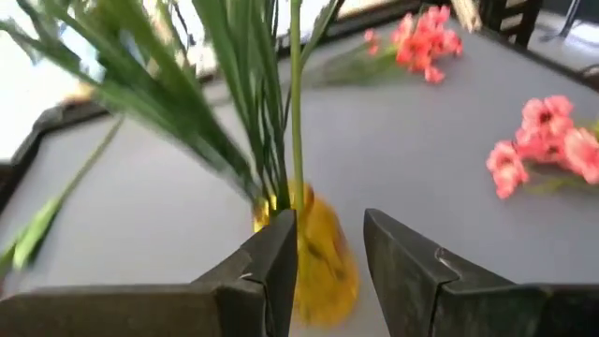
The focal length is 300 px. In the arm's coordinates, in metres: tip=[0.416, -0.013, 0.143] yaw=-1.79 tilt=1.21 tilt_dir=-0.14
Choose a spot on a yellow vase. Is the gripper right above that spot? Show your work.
Yellow vase: at (328, 285)
Where the gripper would land: below the picture
Gap right in the picture ≈ -0.015 m
Gap up in the picture ≈ 0.029 m
Picture right, in the arm's axes = (cos(yaw), sin(yaw)) = (cos(-1.79), sin(-1.79)) = (-0.217, -0.976)
Picture up, in the arm's axes = (-sin(yaw), cos(yaw)) = (0.976, -0.217)
Move = gap right × picture right + gap up × picture up = -0.015 × (-0.217, -0.976) + 0.029 × (0.976, -0.217) = (0.032, 0.008) m
Goal = tip + move = (0.416, -0.013) + (0.032, 0.008) = (0.448, -0.005) m
Distance to move = √(0.032² + 0.008²) = 0.033 m
Lined up (within 0.02 m)? 0.033 ≥ 0.02, so no
